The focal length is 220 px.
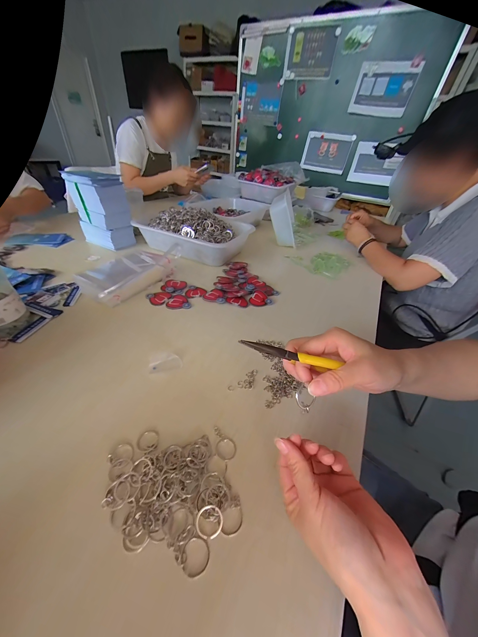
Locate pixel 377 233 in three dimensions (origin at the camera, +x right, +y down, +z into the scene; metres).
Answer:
(0.558, -0.344, 0.871)

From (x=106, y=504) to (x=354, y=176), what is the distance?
69.67 inches

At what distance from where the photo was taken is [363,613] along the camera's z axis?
0.139 m

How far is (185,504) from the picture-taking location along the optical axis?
0.214 metres

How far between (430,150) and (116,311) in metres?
0.932

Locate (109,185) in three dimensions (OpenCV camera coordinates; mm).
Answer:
(-341, -349, 569)

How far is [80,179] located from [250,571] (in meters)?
0.808

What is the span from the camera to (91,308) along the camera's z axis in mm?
438

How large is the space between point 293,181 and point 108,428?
118.4 cm

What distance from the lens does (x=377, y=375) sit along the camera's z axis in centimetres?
19.2

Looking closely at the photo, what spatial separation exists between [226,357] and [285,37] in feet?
7.020

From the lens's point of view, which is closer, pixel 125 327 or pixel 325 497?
pixel 325 497

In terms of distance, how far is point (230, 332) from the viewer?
41.5cm

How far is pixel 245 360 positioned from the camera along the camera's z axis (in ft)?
1.206

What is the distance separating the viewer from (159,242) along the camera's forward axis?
65.7cm

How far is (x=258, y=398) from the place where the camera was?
31.3cm

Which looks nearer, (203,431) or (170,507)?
(170,507)

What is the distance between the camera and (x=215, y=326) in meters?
0.423

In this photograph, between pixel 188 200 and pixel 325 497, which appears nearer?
pixel 325 497

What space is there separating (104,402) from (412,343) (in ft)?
3.010

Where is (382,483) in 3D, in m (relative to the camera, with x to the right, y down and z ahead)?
(0.268, 0.308, 0.404)

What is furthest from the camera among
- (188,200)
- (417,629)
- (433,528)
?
(188,200)

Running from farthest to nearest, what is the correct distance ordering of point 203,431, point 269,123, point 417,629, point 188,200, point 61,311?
1. point 269,123
2. point 188,200
3. point 61,311
4. point 203,431
5. point 417,629
